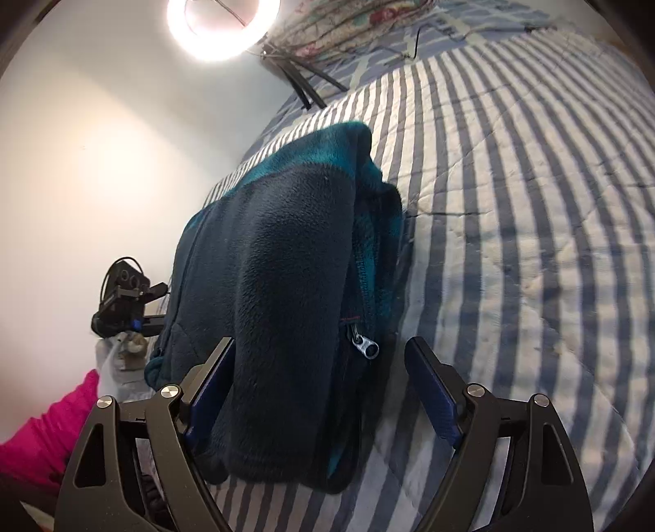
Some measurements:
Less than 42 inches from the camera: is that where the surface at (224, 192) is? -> Yes.
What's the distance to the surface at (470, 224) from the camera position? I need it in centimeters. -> Approximately 13.2 centimeters.
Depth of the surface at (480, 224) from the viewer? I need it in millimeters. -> I'd estimate 127 millimeters.
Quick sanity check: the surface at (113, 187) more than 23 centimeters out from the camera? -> Yes.
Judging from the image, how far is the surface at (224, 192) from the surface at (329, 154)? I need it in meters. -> About 0.553 meters.
